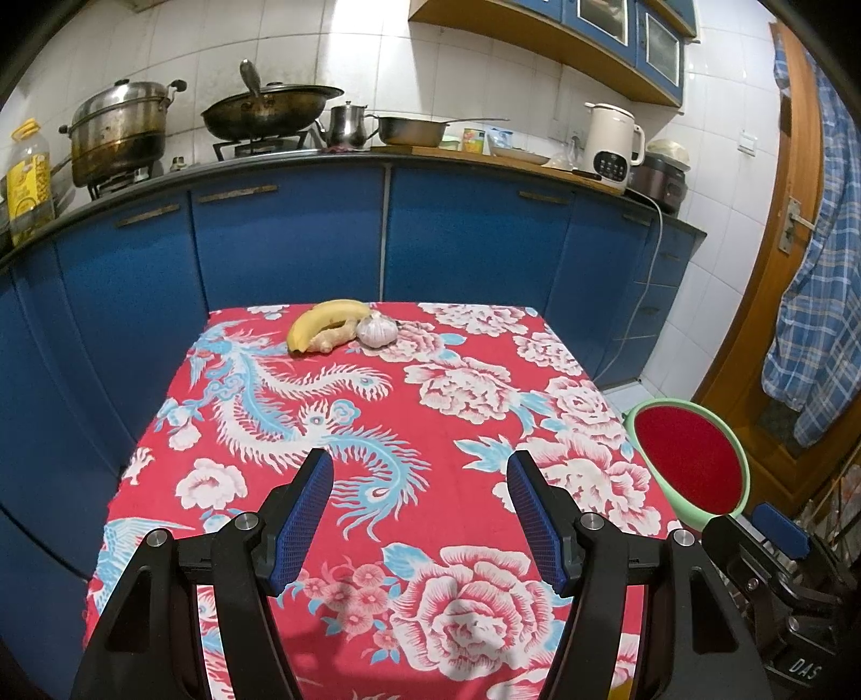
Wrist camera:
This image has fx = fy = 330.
how far is the banana from the camera along each axis (x right, y down, z forward)? give three numbers in cm. (-13.9, -6.6, 44.5)
Output the position of the garlic bulb relative to the camera: x, y, z in cm, axes x right, y down, z forward. (-6.0, -4.7, 42.4)
Where in 3D space is the white kettle, relative to the camera? Use the camera axes x right, y down, z forward and give the answer in cm. (57.4, -68.0, 72.7)
where is the wok relative to the camera? answer as x, y, z in cm, using x right, y down, z forward. (-32.4, -54.2, 48.7)
